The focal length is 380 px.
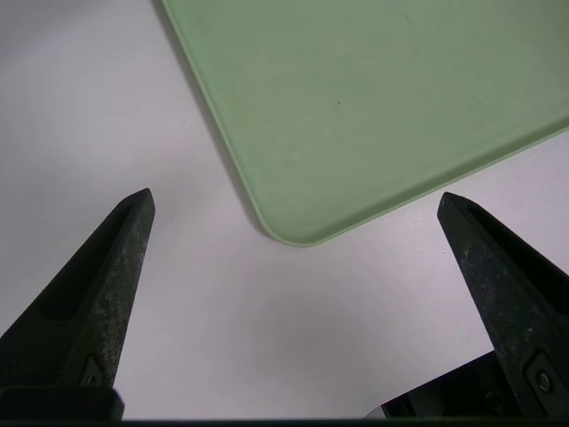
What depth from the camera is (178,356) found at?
0.926ft

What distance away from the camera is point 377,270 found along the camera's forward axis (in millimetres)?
296

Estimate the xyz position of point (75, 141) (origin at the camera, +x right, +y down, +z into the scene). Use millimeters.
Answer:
(-149, -51, 265)

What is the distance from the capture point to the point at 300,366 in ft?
0.962

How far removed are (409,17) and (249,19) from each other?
0.118 m

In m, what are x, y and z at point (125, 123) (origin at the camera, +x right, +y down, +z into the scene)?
(-0.114, -0.064, 0.268)

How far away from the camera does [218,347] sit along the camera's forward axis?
0.285 meters

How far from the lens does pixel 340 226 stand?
11.36 inches

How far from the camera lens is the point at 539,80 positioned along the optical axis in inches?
11.79

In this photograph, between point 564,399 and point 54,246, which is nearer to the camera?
point 564,399

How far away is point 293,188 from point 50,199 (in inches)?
6.91

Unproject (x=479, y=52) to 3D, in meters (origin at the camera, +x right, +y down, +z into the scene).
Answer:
(0.146, -0.121, 0.293)

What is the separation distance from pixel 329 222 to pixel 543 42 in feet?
0.697

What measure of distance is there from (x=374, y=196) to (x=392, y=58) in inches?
4.02

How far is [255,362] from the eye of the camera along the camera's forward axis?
0.289m

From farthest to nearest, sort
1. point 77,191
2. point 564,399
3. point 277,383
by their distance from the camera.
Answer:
point 277,383 → point 77,191 → point 564,399

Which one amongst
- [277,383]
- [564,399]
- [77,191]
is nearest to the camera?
[564,399]

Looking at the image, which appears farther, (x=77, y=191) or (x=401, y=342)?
(x=401, y=342)

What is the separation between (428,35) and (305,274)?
20.0cm

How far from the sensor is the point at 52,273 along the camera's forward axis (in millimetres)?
269

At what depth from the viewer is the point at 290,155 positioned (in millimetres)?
281

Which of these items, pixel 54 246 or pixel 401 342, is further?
pixel 401 342

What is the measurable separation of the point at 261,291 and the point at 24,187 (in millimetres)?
187
